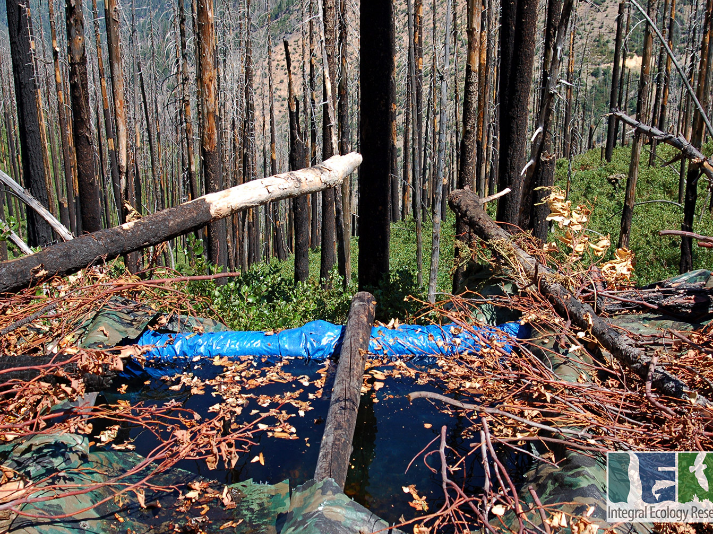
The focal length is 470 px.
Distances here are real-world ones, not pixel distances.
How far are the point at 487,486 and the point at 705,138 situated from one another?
27.6m

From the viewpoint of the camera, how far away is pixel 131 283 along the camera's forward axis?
4.33m

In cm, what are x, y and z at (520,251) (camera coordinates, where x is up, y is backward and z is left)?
(16, -478, -169)

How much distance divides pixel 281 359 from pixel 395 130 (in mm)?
9804

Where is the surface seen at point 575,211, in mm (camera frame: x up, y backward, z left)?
(525, -4376, -2064)

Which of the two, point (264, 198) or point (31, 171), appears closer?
point (264, 198)

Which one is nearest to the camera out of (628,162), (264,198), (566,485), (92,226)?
(566,485)

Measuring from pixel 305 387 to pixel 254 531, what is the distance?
2027mm

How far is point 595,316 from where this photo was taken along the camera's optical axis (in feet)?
12.2

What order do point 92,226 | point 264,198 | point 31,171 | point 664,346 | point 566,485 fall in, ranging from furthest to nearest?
point 31,171 > point 92,226 > point 264,198 > point 664,346 > point 566,485

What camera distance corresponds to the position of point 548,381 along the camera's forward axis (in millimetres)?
3244

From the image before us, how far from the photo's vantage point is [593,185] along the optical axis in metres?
20.1

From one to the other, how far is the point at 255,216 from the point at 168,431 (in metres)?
19.9

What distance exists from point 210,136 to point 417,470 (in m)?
6.50

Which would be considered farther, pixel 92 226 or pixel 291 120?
pixel 291 120

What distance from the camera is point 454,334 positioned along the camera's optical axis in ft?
16.3

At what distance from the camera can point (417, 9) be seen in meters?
11.5

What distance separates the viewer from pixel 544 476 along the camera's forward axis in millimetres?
3058

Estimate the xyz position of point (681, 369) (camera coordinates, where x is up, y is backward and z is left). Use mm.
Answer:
(-732, -3274, -2310)

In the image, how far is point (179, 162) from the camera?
3111 centimetres

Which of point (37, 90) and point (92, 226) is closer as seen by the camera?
point (92, 226)

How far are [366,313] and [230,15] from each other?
12.1 m

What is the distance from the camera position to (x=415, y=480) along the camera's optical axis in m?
3.60
